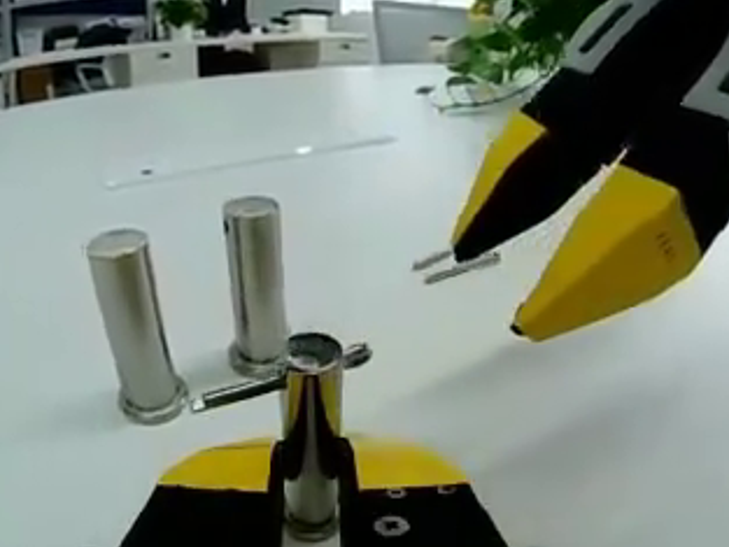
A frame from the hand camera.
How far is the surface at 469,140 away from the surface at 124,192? ~35.9 centimeters.
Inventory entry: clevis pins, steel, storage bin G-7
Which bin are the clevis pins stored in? The clevis pins are stored in bin G-7.
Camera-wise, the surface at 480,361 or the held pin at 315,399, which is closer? The held pin at 315,399.
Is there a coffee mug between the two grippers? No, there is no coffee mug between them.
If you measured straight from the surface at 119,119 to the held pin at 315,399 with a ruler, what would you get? ~61.3 centimeters.
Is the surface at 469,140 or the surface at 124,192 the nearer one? The surface at 124,192.
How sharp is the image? The image is somewhat soft and blurry, especially in the background.
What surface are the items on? A smooth white table
